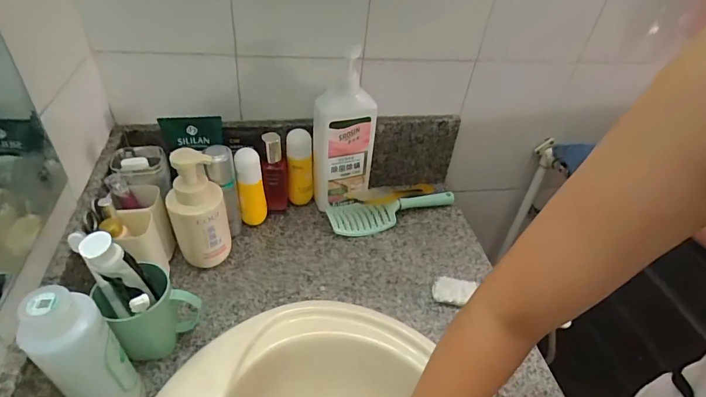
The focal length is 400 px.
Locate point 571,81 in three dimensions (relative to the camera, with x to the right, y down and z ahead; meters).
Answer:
(0.411, -0.219, 0.756)

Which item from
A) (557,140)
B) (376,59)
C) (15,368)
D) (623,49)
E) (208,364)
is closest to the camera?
(15,368)

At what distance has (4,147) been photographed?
558mm

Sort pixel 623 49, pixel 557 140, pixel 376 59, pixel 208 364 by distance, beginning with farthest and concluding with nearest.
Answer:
pixel 557 140, pixel 623 49, pixel 376 59, pixel 208 364

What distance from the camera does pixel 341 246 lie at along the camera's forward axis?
27.34 inches

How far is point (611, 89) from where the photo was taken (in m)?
0.777

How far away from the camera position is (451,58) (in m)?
0.716

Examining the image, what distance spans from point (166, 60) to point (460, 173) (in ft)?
1.914

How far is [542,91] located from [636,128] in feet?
1.731

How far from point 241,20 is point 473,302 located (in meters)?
0.561

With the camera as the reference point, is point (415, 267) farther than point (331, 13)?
No

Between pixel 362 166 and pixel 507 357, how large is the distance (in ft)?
1.361

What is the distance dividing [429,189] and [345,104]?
0.306m

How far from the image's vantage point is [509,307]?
347mm

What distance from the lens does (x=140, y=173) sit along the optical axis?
0.575 metres

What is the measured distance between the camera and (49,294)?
0.347 metres

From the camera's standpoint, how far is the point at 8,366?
36.0cm

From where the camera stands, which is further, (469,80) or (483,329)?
(469,80)

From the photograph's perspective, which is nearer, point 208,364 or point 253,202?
point 208,364

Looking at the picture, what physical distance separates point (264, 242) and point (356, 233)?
15.9 cm

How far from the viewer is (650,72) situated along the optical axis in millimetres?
760

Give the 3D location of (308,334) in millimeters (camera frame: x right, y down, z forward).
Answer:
(-63, 191, 568)

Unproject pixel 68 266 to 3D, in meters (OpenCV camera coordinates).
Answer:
(-0.319, 0.077, 0.452)
